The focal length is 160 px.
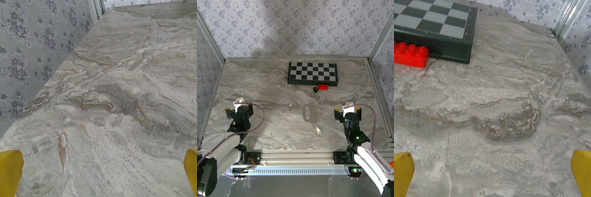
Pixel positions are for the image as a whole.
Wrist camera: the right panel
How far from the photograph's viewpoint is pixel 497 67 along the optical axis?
0.322 meters

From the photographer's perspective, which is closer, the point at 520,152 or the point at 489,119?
the point at 520,152

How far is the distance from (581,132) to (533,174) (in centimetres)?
12.0

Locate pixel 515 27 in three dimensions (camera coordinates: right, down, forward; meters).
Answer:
(0.068, -0.210, 0.475)

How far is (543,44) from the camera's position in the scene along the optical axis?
1.451ft

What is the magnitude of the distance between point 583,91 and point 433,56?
31.1 centimetres

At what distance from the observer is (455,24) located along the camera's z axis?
0.313 m

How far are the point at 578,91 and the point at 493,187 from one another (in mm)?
264

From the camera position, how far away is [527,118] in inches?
9.94

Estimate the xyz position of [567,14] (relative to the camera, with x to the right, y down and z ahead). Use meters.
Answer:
(0.250, -0.279, 0.530)

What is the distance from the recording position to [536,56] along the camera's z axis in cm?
38.9

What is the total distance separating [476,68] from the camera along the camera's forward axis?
303mm

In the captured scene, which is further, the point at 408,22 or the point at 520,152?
the point at 408,22

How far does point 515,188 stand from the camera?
0.180 meters

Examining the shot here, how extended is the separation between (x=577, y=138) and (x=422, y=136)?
0.738 feet

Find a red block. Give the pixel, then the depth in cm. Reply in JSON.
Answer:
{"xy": [405, 53], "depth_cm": 25.6}

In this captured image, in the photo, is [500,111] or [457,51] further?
[457,51]

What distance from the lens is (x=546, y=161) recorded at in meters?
0.211
